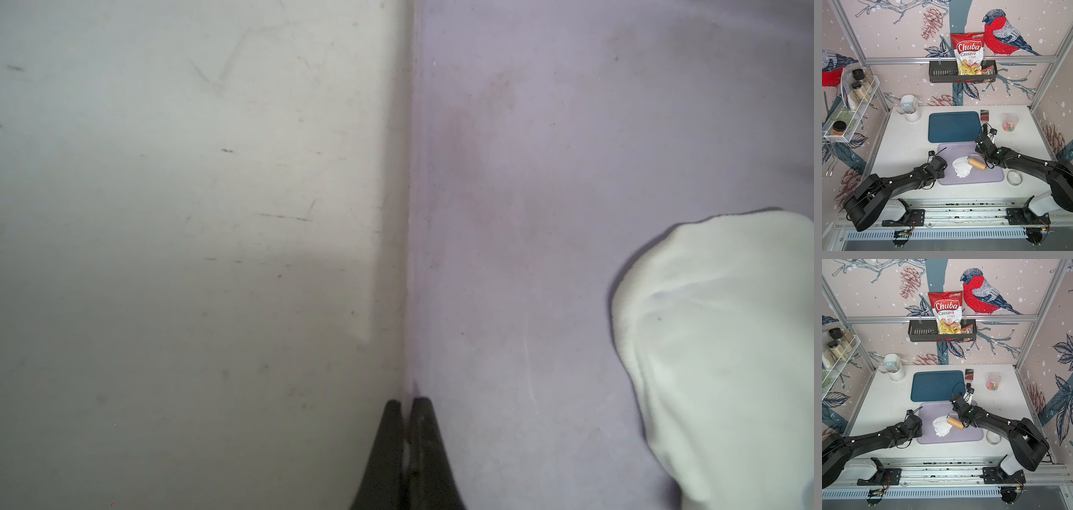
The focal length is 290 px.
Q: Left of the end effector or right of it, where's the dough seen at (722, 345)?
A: Right, as far as I can tell.
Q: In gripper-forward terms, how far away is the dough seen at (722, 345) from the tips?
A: 2.4cm more.
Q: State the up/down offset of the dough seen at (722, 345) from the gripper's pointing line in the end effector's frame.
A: About 0.4cm up.
